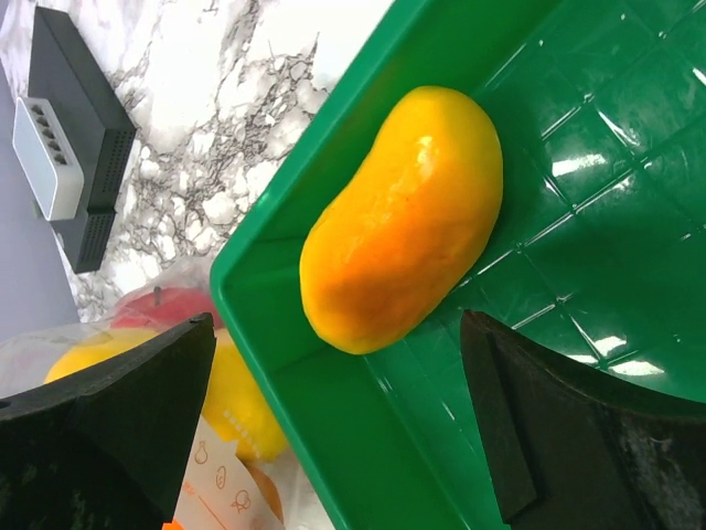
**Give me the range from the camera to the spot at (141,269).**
Looks like 0.413 m.

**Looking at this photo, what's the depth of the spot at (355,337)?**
I'd estimate 0.180 m.

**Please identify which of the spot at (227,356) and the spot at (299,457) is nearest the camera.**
The spot at (299,457) is closest.

